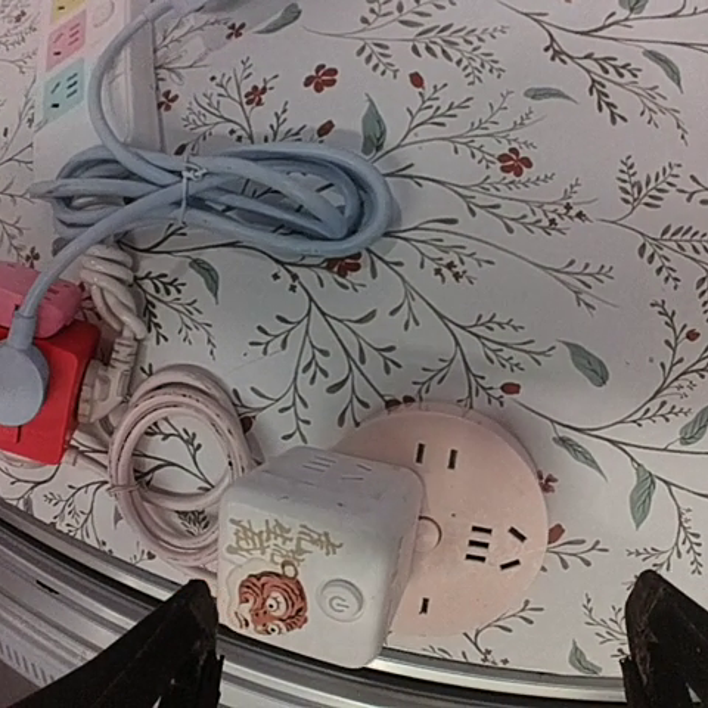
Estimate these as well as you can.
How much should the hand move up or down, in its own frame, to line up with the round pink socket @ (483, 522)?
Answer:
5.2 cm down
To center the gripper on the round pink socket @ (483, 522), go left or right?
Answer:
right
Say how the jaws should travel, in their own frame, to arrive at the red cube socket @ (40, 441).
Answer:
17.6 cm left, 3.0 cm down, 9.2 cm forward
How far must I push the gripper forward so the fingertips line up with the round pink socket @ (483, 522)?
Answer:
~8.0 cm
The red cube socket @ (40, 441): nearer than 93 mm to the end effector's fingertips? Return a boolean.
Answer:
false
